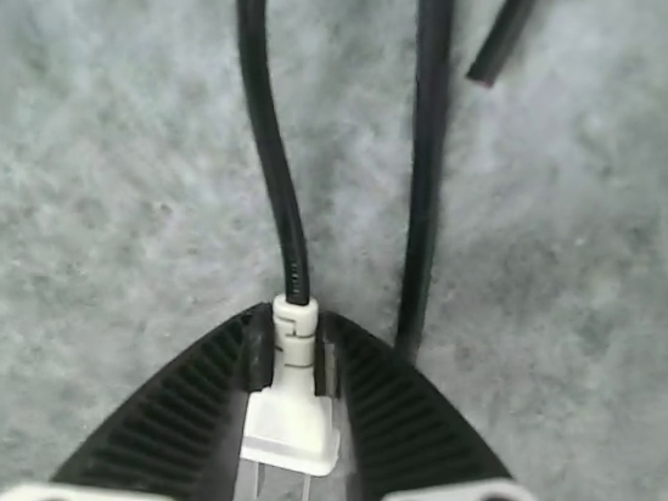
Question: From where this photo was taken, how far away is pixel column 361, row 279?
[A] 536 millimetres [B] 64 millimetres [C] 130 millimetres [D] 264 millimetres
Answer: C

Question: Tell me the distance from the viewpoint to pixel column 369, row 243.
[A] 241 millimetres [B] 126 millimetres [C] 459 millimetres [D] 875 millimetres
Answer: B

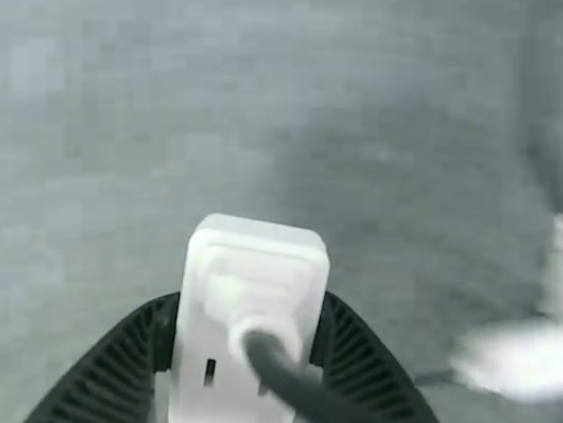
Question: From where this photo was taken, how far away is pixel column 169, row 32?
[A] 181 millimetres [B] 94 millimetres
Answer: A

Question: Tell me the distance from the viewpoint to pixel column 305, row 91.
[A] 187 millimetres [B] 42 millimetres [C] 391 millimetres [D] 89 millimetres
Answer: A

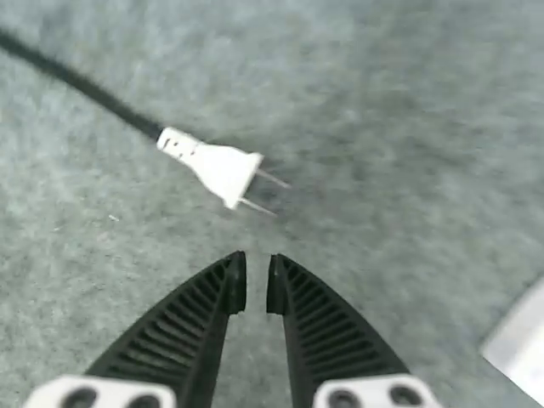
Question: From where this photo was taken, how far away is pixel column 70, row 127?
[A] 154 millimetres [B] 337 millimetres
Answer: A

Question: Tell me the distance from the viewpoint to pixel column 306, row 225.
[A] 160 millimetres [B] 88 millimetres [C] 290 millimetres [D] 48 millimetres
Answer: A

